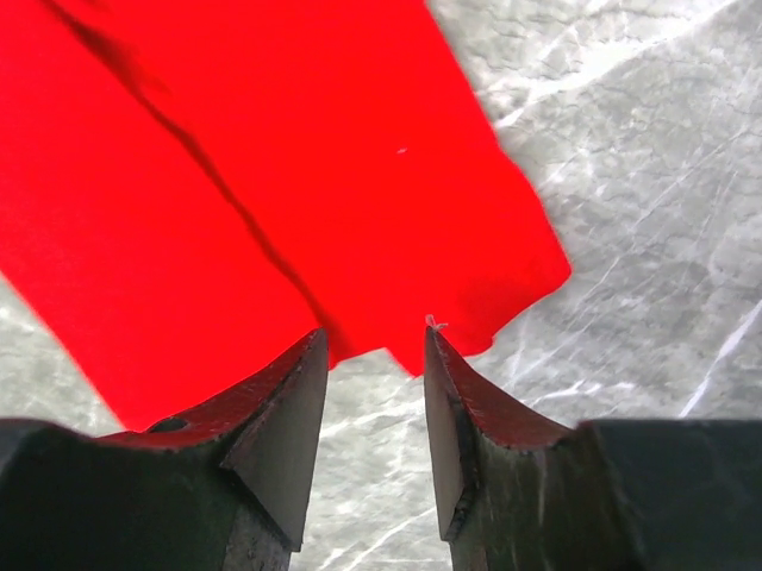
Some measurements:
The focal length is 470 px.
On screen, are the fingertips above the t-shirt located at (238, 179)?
No.
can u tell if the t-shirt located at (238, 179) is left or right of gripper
Left.
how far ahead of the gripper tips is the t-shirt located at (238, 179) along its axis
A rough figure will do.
84 millimetres.
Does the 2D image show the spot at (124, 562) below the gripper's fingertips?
Yes.
